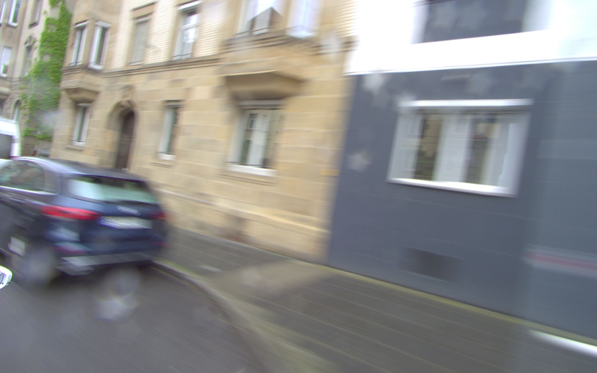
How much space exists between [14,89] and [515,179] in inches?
1038

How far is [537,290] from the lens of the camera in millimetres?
4666

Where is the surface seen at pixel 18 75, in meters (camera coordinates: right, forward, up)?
(-17.76, 19.35, 7.21)

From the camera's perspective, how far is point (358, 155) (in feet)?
21.2

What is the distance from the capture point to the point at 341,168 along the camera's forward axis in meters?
6.64

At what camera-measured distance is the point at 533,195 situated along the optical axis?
4.80 meters

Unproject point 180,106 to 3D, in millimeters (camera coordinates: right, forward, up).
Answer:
(-3984, 10214, 2831)

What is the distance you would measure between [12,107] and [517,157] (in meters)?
26.1

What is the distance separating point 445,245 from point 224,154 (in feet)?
19.7

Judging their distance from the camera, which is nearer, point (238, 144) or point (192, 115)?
point (238, 144)

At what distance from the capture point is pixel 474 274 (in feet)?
16.8

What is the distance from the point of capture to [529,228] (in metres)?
4.80

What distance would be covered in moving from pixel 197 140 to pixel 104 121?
235 inches

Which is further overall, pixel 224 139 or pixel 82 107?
pixel 82 107

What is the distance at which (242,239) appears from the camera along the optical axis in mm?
7942

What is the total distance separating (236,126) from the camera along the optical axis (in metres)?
8.78

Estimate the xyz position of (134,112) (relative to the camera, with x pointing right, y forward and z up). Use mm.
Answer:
(-6266, 11624, 2993)

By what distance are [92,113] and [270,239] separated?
36.3ft

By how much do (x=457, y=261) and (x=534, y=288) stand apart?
1082 mm

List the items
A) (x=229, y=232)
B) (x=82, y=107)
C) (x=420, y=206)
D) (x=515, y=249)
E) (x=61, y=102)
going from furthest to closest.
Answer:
(x=61, y=102) → (x=82, y=107) → (x=229, y=232) → (x=420, y=206) → (x=515, y=249)

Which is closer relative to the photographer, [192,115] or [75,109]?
[192,115]

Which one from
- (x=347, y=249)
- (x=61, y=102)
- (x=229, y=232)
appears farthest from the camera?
(x=61, y=102)

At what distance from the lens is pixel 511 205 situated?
496 centimetres
